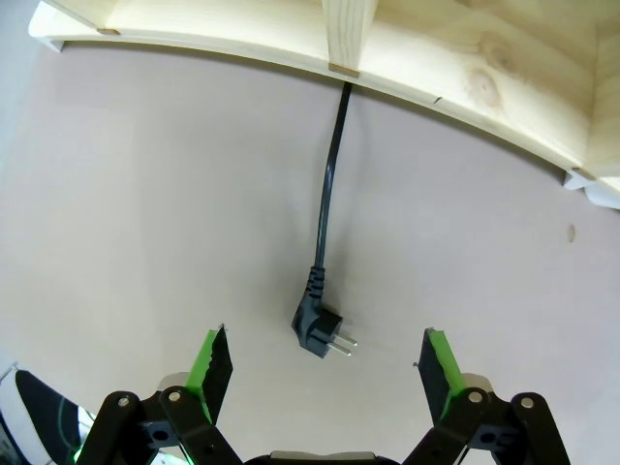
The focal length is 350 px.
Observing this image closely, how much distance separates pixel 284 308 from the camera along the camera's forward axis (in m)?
0.288

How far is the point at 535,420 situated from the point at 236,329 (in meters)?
0.255

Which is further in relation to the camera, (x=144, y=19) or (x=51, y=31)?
(x=51, y=31)

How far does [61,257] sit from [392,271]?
1.082 feet

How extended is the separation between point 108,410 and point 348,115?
0.827 feet

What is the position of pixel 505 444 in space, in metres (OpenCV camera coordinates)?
(0.059, 0.061, 0.081)

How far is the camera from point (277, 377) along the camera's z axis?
296mm

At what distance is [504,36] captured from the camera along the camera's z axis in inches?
7.13

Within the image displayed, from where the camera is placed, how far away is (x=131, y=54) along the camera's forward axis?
0.896 ft

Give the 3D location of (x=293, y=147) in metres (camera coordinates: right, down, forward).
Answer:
(-0.014, -0.075, 0.272)

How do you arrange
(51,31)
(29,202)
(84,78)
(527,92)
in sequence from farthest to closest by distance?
(29,202), (84,78), (51,31), (527,92)

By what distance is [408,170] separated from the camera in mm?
267

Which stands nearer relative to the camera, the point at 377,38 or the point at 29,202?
the point at 377,38

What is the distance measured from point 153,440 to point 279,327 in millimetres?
203

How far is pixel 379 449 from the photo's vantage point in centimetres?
29.7

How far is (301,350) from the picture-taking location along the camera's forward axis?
29.1 cm

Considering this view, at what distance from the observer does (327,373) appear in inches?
11.49

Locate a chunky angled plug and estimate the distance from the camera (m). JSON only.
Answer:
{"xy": [320, 334], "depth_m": 0.256}

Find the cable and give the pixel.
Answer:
[329, 185]
